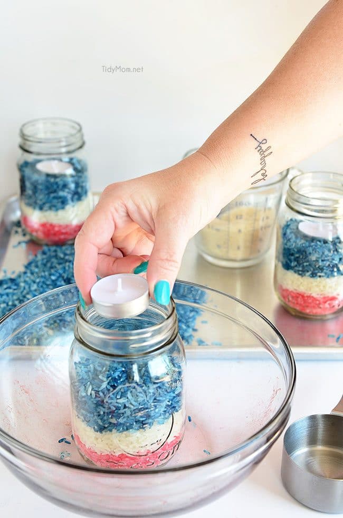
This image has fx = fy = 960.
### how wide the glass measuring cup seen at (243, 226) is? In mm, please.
123 mm

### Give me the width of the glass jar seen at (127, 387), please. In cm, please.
7.8 cm

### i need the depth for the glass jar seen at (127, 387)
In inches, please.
25.8 in

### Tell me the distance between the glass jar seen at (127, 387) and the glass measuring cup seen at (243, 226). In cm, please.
35.9 cm

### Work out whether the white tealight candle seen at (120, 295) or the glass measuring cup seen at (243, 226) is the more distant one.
the glass measuring cup

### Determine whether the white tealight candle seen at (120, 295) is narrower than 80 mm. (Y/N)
Y

